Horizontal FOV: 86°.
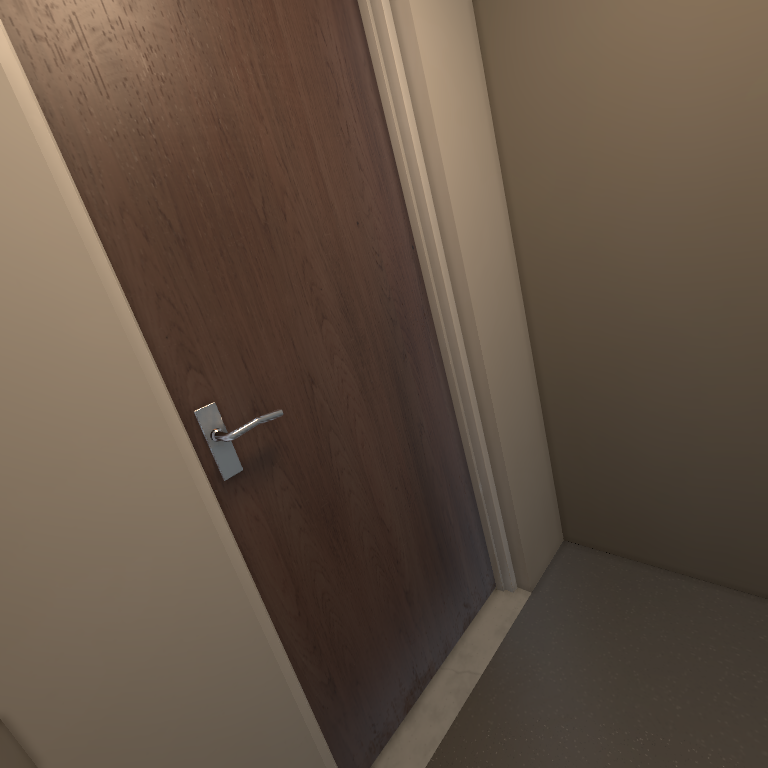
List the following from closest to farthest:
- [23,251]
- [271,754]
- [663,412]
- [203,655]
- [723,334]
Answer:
[23,251] < [203,655] < [271,754] < [723,334] < [663,412]

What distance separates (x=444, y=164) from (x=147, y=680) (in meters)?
1.218

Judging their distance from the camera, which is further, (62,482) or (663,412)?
(663,412)

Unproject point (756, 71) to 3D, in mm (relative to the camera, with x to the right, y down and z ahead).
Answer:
(769, -645, 845)

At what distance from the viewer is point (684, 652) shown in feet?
3.785

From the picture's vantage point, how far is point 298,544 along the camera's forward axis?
3.006 feet

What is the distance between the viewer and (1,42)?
1.699 feet

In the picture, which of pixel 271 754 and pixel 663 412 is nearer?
pixel 271 754

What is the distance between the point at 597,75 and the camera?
1.019 metres

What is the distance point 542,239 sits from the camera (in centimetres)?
125.9

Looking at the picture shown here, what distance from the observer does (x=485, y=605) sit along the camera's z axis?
1470 mm

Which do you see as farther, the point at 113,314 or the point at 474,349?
the point at 474,349

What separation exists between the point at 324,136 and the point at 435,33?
16.50 inches

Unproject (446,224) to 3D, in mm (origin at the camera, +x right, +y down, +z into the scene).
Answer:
(171, -438, 1123)

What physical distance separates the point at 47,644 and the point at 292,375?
562 millimetres

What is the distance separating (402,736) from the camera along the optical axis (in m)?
1.144

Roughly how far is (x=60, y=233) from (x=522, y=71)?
1.196 metres

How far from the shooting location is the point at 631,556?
1.482 meters

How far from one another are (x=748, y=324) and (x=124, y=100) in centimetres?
140.2

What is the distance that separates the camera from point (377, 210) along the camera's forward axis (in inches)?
41.89

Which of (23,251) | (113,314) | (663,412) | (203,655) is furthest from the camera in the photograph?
(663,412)

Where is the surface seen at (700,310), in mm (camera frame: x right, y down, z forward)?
(823, -191, 1064)

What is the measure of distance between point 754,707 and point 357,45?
74.30 inches
